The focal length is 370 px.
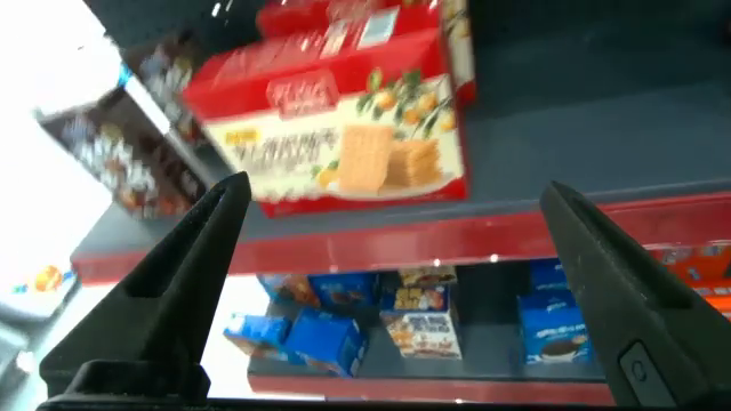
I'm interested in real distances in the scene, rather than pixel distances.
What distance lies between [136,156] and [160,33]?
0.21 m

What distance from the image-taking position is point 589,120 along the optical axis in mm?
333

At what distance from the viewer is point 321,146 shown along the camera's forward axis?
29.2 cm

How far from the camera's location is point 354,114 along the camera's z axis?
0.871 ft

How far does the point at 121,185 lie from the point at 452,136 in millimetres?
354

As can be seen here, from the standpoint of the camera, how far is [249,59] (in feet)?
0.90

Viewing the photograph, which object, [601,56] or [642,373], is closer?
[642,373]

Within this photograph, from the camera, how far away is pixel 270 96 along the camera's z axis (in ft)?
0.87

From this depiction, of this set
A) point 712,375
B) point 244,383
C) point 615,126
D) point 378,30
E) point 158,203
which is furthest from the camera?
point 244,383

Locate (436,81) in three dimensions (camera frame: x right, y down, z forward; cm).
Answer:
(4.6, -8.2, 23.9)

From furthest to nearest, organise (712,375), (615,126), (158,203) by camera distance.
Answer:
(158,203), (615,126), (712,375)

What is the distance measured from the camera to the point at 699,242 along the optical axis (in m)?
0.27

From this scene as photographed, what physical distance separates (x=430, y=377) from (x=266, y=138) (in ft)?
1.63

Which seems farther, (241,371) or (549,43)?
(241,371)

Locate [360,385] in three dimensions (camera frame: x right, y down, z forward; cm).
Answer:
(-0.9, 30.6, 64.9)

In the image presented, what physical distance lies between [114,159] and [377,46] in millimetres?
303

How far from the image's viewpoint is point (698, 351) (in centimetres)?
6.8

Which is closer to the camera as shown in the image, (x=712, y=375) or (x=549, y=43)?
(x=712, y=375)

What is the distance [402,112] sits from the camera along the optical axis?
0.26 meters

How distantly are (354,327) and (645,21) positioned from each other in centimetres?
57.0

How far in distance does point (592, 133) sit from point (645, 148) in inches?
1.67

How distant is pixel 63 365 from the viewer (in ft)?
0.21

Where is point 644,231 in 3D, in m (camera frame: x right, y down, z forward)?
(0.206, 0.016, 0.273)
